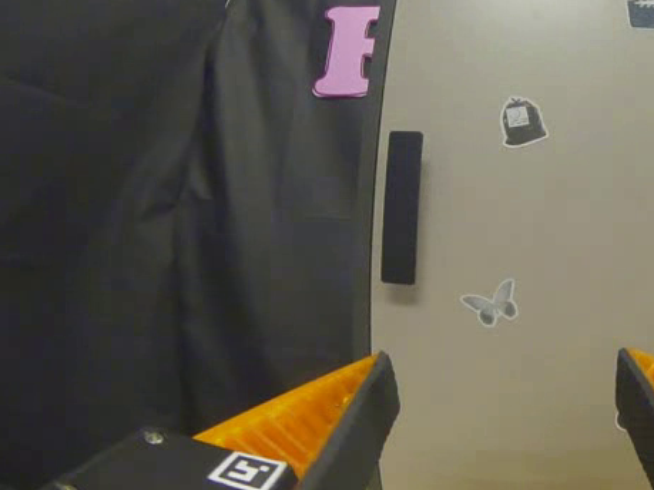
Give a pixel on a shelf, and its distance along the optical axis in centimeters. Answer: No shelf in view, so I can't say.
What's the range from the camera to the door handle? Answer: 38.0 centimeters.
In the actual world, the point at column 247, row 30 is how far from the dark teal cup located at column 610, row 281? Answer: There isn't a dark teal cup in this view.
